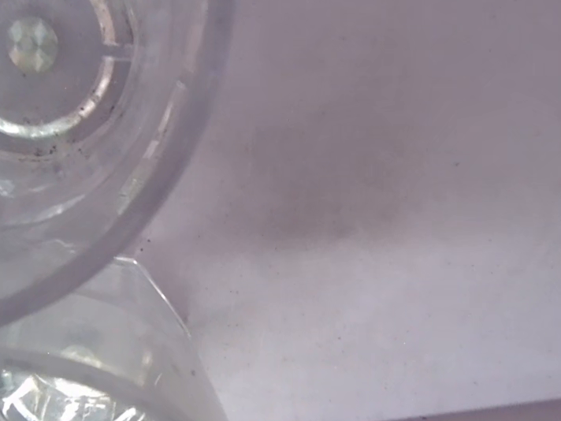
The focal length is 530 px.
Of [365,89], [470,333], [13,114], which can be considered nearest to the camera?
[13,114]

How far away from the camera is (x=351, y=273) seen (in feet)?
0.56

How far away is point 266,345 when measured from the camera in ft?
0.55

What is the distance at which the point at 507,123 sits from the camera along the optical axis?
0.564 feet

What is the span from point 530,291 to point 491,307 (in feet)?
0.04

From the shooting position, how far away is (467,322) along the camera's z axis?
7.13 inches

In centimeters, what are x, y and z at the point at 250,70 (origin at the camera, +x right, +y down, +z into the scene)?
(-1.0, -3.7, 15.1)

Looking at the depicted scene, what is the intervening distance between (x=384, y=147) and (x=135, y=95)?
0.07m

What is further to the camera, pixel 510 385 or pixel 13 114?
pixel 510 385

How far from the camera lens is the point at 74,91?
0.460 feet

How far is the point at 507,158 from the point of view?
0.570 ft

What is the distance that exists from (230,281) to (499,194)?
85mm

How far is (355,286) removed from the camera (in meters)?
0.17

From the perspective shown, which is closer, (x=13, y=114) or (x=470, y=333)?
(x=13, y=114)

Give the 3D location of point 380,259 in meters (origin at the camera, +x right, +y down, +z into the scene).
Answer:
(0.028, 0.014, 0.171)

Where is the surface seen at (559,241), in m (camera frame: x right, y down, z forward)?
(0.083, 0.009, 0.183)

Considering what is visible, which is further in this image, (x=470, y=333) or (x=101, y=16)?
(x=470, y=333)

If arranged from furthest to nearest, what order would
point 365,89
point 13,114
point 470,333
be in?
point 470,333
point 365,89
point 13,114

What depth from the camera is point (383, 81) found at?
161 millimetres

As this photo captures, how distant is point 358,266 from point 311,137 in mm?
40

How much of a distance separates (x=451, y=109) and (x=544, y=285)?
0.204 ft

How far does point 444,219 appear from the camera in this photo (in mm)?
173

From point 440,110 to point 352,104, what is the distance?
0.03 meters
